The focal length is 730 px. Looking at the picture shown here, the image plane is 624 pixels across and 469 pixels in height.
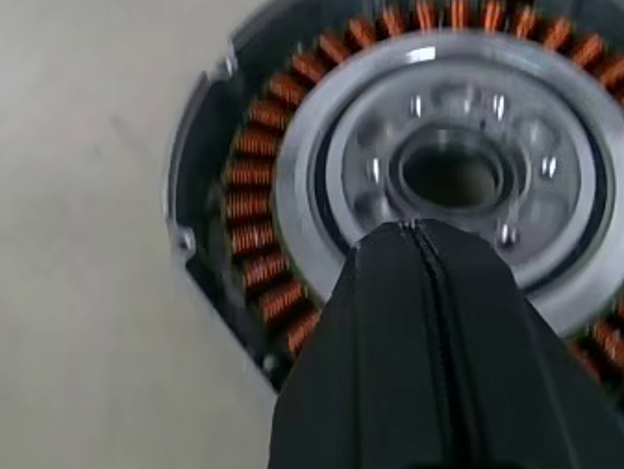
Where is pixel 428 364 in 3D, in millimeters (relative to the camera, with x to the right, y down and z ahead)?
(10, 11, 65)

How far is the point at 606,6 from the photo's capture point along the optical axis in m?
0.129

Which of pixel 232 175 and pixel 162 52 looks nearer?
pixel 232 175

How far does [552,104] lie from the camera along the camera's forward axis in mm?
123

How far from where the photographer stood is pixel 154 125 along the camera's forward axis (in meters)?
0.161

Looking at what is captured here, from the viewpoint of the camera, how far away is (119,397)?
13.8cm

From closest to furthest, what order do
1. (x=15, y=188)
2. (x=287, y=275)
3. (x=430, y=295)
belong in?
(x=430, y=295), (x=287, y=275), (x=15, y=188)

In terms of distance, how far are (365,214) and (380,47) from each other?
3.5 cm

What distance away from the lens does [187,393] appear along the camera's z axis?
0.446 feet

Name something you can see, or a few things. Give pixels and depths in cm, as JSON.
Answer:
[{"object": "motor housing", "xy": [297, 180], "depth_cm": 12.3}]

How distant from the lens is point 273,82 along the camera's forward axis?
0.440 feet

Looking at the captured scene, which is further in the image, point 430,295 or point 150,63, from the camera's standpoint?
point 150,63

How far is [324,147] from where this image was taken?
12.5cm

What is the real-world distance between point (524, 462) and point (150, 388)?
0.093 metres

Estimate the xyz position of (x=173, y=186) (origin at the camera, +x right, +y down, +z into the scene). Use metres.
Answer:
(-0.022, -0.008, 0.119)

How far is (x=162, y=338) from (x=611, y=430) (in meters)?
0.095

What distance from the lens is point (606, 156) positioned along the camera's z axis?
11.9 centimetres
